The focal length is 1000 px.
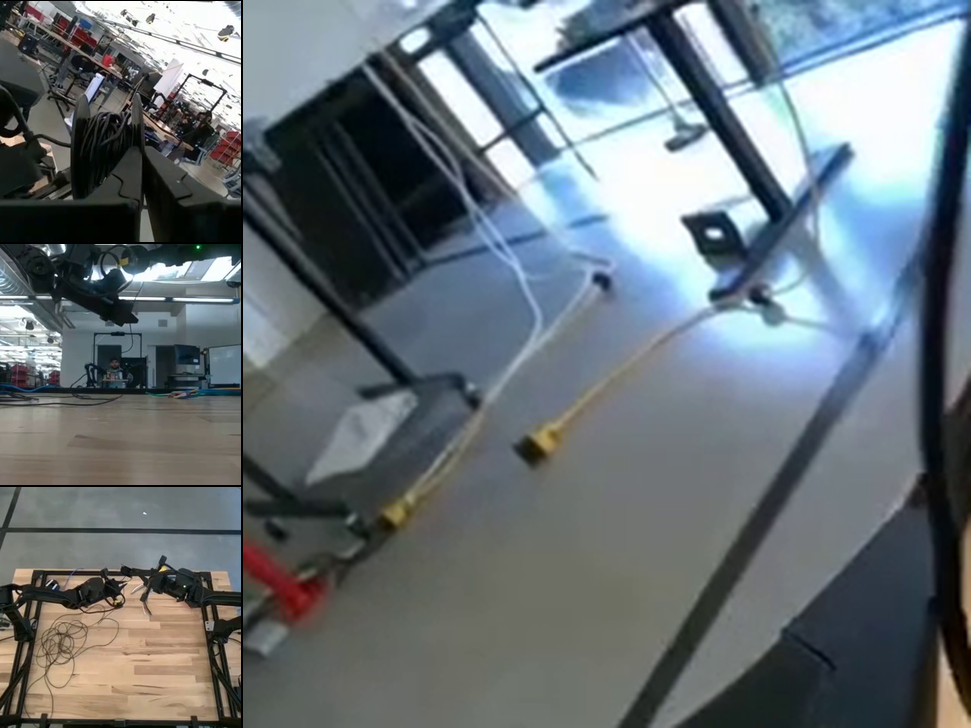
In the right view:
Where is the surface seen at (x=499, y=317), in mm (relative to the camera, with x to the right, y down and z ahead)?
(-357, -161, 3737)

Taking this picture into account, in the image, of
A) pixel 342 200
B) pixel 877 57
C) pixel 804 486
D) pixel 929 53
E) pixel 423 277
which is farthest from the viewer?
pixel 423 277

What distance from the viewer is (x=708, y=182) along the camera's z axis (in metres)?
3.64

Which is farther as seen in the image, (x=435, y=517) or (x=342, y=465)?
(x=342, y=465)

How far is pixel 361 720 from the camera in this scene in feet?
7.29

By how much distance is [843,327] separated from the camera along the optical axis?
7.492 ft

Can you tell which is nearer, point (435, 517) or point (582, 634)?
point (582, 634)

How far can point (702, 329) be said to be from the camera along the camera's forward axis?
271.9cm

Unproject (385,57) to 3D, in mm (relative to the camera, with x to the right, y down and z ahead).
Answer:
(-828, -1204, 4253)

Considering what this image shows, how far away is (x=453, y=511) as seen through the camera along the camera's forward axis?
2753 mm

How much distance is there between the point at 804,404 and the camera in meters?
2.13

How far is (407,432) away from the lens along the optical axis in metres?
3.08

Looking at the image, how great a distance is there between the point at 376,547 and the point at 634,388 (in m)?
0.82

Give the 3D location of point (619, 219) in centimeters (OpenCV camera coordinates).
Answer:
(6.3, -54.5, 388.3)

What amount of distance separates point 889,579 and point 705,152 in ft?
12.80

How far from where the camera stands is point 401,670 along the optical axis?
7.461 ft

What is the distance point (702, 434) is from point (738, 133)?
1027 mm

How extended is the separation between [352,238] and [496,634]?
8.403ft

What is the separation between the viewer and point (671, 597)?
73.79 inches

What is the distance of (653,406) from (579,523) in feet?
1.27

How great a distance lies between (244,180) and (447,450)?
0.90 m

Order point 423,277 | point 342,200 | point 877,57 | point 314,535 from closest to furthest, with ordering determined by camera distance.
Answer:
point 314,535 → point 877,57 → point 342,200 → point 423,277

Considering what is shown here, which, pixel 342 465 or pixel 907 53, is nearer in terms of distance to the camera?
pixel 342 465
